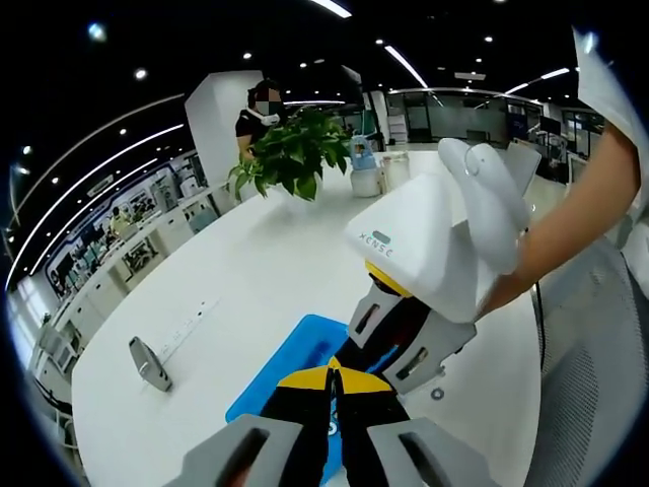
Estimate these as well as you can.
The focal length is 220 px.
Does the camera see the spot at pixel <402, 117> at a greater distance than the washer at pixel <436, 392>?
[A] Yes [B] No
A
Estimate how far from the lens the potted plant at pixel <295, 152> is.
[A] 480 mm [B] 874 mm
A
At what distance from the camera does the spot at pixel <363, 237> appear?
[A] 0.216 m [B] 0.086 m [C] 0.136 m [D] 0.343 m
B
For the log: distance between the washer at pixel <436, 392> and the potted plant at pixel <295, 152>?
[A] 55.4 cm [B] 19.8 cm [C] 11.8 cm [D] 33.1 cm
A
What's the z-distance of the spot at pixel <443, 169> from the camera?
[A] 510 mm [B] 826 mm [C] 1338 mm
B
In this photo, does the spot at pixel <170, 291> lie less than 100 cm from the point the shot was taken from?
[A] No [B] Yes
B
